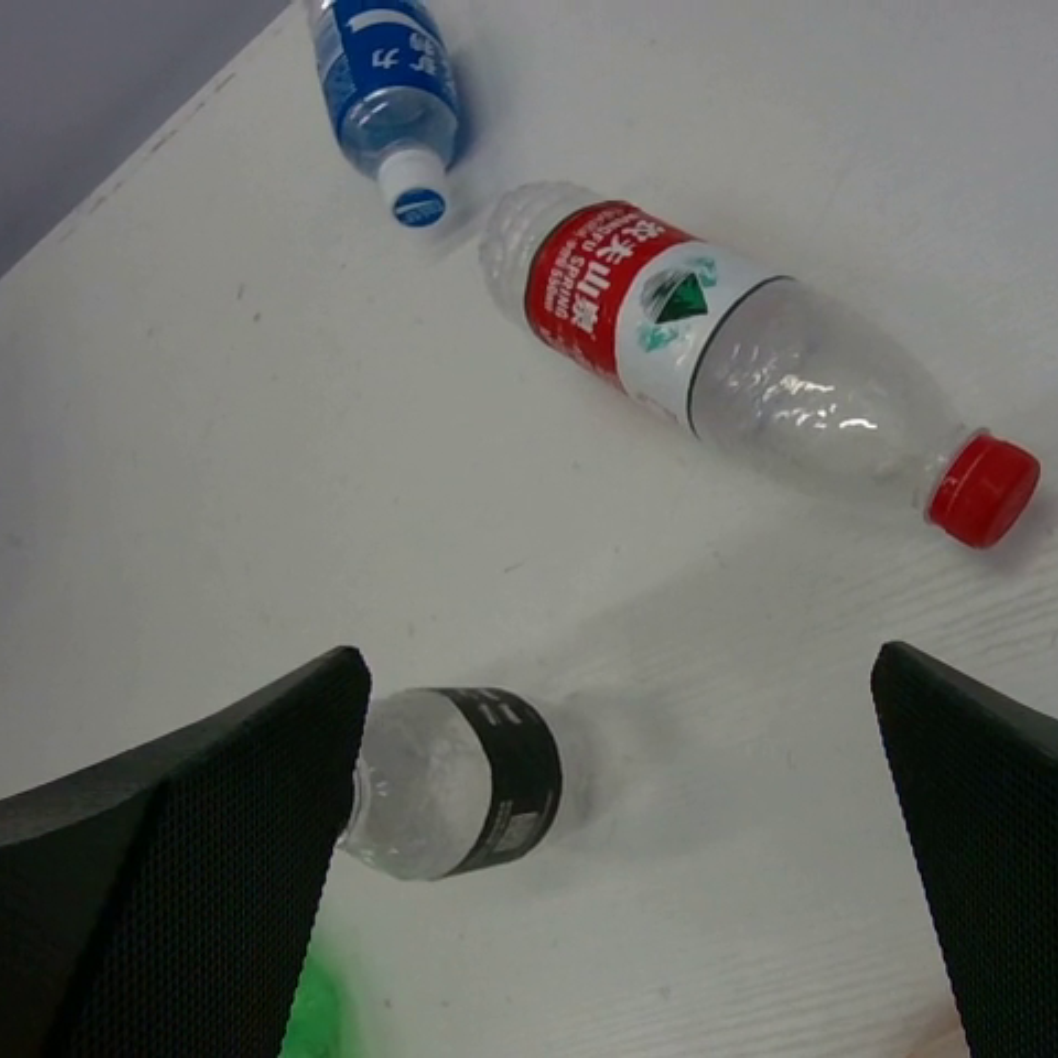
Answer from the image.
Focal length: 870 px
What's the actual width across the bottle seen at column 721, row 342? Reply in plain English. Approximately 0.060 m.
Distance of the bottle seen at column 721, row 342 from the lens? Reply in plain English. It's 0.278 m away.
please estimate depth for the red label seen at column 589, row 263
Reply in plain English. 0.309 m from the camera.
